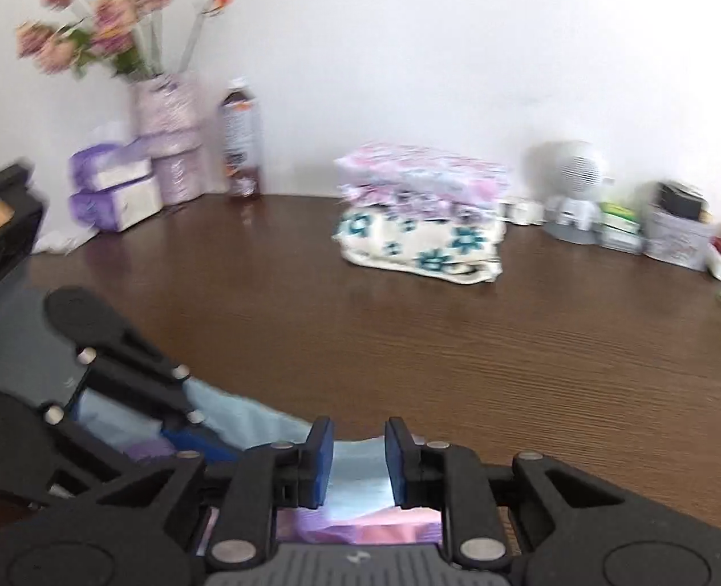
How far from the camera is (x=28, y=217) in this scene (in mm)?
133

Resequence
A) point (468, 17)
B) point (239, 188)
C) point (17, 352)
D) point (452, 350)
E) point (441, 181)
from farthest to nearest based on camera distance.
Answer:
point (239, 188) → point (468, 17) → point (441, 181) → point (452, 350) → point (17, 352)

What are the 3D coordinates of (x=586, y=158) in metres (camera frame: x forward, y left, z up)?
(0.475, -0.288, 0.177)

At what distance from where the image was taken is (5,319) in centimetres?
14.5

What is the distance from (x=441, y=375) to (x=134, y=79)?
0.723m

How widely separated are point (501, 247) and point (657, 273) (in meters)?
0.210

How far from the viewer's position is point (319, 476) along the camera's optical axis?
9.6cm

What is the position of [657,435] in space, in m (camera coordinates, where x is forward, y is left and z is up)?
(0.223, -0.199, -0.091)

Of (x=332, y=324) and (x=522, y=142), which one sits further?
(x=522, y=142)

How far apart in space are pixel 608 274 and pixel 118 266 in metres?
0.598

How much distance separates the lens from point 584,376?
28.2 centimetres

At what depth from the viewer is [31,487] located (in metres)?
0.110

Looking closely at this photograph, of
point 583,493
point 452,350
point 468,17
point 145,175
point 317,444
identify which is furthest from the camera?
point 145,175

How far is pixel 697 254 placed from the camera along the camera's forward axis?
1.462ft

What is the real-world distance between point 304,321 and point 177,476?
28.4 centimetres

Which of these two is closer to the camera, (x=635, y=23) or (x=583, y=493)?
(x=583, y=493)

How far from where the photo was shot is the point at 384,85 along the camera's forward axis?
1.956 ft

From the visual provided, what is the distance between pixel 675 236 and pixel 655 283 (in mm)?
104

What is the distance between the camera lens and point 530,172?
1.886ft

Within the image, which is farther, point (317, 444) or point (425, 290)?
point (425, 290)

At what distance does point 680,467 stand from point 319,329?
0.291 meters

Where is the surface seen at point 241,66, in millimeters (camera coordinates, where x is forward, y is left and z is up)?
(654, 207, 401)

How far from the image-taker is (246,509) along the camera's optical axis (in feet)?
0.216
